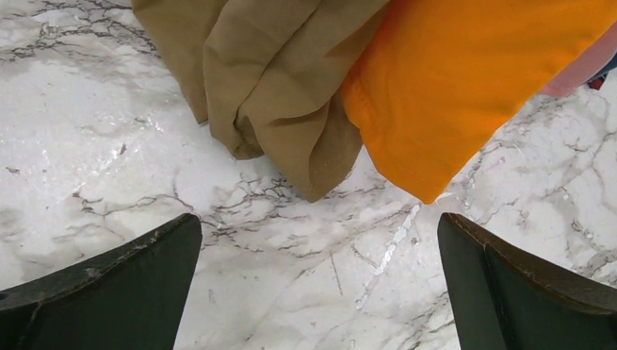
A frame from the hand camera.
> Need depth of pixel column 106, row 139 from the camera.
(a) 92 mm
(b) 151 mm
(c) 247 mm
(c)
> Need depth of pixel column 222, row 325 from the camera.
(a) 75 mm
(b) 40 mm
(c) 262 mm
(d) 141 mm
(c)
> Need depth of pixel column 99, row 329 from the camera.
(a) 40 mm
(b) 88 mm
(c) 59 mm
(b)
> Need depth of pixel column 566, row 159 from the camera.
(a) 342 mm
(b) 588 mm
(a)
> Need depth of pixel column 589, row 41 from the camera.
(a) 114 mm
(b) 217 mm
(a)
